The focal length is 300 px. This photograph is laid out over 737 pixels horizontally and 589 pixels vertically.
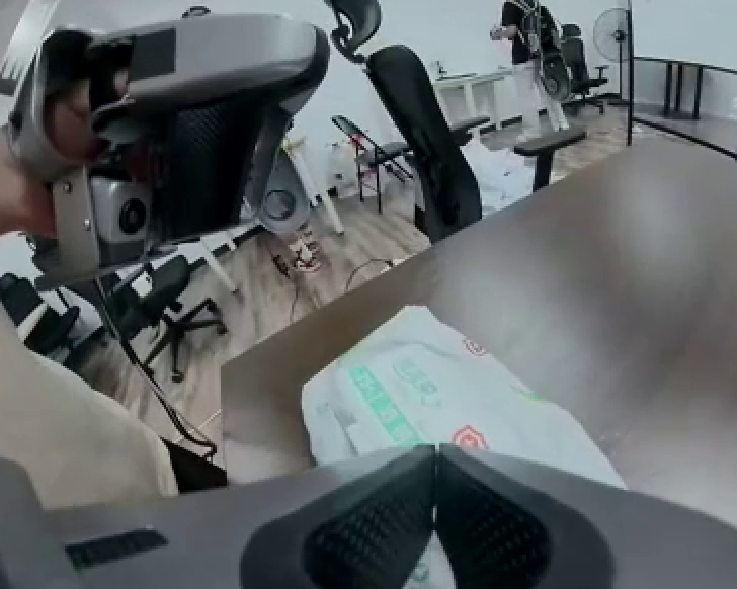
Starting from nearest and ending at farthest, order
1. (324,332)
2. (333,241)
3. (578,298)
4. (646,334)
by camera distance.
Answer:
(646,334) < (578,298) < (324,332) < (333,241)

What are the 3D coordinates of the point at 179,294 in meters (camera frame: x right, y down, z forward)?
(-1.064, -0.002, 1.654)

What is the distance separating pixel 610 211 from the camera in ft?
0.935

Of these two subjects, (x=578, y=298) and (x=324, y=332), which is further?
(x=324, y=332)

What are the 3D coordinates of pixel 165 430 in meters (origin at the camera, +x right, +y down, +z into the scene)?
(-1.082, 0.683, 1.438)

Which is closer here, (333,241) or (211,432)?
(211,432)

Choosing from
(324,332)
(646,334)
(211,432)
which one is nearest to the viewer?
(646,334)

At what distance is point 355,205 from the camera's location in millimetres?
2698

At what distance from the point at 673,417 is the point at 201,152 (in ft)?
0.998

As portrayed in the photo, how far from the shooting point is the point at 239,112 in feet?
0.434

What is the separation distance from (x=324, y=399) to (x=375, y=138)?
3.154m

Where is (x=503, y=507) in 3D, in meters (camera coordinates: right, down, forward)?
(0.035, 0.060, 0.070)

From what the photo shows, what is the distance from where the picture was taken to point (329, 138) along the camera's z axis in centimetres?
277.8

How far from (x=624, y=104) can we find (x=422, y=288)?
5060mm

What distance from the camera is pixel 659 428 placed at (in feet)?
0.394

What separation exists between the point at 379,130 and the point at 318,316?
303.4 cm

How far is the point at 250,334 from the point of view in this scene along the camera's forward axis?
1.752m

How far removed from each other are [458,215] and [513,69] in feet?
8.724

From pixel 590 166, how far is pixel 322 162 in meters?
2.813

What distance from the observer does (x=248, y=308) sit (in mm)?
1983

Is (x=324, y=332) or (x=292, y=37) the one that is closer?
(x=292, y=37)

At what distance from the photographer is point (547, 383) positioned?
178mm

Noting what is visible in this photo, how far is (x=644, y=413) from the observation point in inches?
5.15
